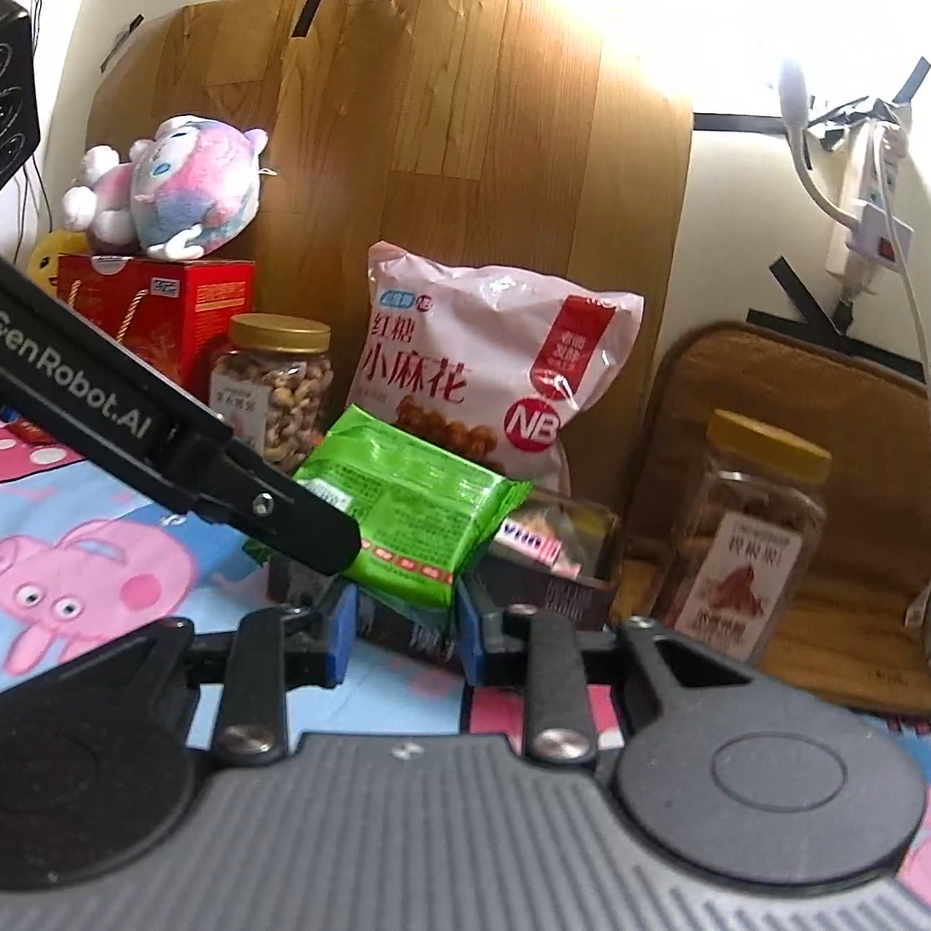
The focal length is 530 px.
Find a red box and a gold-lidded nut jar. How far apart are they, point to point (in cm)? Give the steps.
Red box: at (172, 311), depth ≈ 42.3 cm
Gold-lidded nut jar: at (272, 382), depth ≈ 42.2 cm
Difference across the image ≈ 11.6 cm
Depth difference = 42.3 − 42.2 = 0.1 cm
Total distance = √(difference across the image² + depth difference²) = √(11.6² + 0.1²) = 11.6 cm
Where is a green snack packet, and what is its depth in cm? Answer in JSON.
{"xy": [423, 505], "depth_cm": 15.2}
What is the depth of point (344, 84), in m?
0.440
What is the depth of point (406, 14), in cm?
38.9
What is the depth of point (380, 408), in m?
0.444
